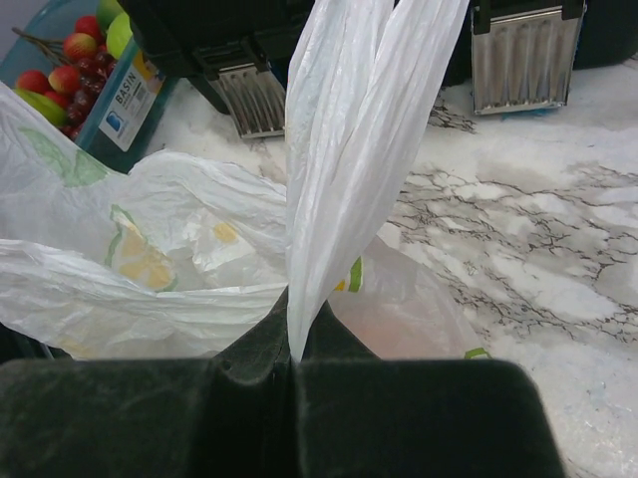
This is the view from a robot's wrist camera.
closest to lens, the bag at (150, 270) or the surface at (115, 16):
The bag at (150, 270).
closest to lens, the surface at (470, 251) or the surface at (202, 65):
The surface at (470, 251).
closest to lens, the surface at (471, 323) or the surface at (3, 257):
The surface at (3, 257).
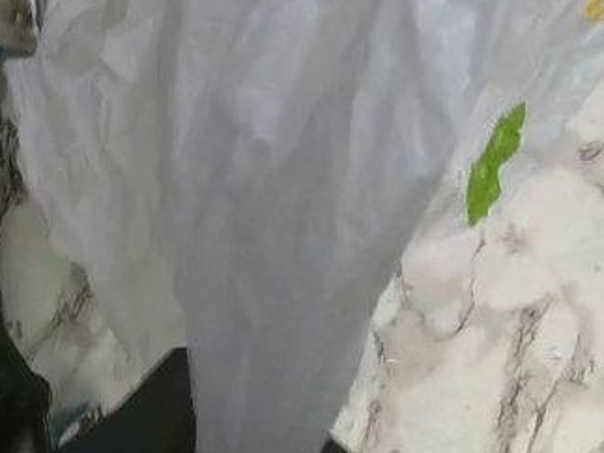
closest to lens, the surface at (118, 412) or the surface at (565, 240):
The surface at (118, 412).
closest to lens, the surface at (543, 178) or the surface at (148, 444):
The surface at (148, 444).
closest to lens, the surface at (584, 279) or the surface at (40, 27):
The surface at (40, 27).
